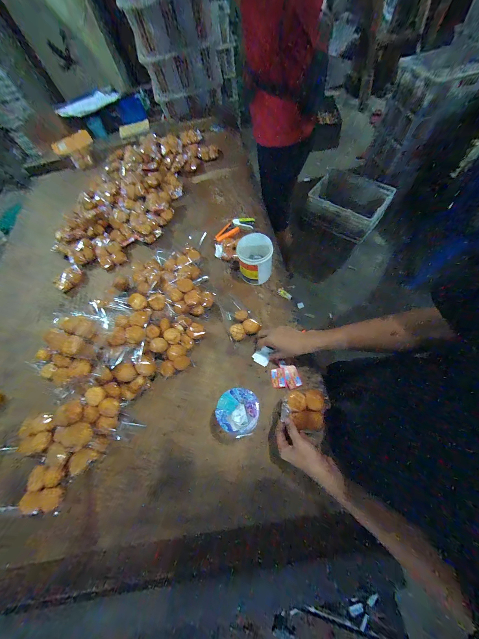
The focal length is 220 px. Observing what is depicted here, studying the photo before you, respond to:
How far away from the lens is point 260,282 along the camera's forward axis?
2.493 ft

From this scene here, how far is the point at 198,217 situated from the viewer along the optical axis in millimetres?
928

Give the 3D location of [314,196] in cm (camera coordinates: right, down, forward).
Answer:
(23.7, -38.7, 69.7)

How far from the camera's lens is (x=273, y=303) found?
733mm

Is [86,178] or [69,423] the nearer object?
[69,423]

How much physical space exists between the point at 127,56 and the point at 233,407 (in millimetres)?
2351

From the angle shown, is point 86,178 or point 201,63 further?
point 86,178

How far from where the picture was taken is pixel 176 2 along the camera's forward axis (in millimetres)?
808

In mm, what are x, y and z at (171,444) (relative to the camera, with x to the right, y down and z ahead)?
(-179, 328, 583)

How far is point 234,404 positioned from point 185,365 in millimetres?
231

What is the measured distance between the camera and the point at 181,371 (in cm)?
65.2

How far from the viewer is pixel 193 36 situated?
0.92 metres

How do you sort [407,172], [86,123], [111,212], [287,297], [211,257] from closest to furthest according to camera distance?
[407,172], [287,297], [211,257], [111,212], [86,123]

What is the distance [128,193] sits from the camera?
0.96 m

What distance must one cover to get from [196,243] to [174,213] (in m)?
0.23

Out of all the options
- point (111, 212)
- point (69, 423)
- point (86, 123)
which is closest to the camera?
point (69, 423)

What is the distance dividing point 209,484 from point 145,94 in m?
1.93

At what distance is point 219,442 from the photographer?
58.7 cm

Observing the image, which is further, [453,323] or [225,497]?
[225,497]

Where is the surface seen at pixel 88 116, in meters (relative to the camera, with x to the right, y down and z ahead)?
(-0.834, -1.119, 1.224)

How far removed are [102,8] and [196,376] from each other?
227.0cm

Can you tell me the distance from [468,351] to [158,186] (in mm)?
1166

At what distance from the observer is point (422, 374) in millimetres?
405
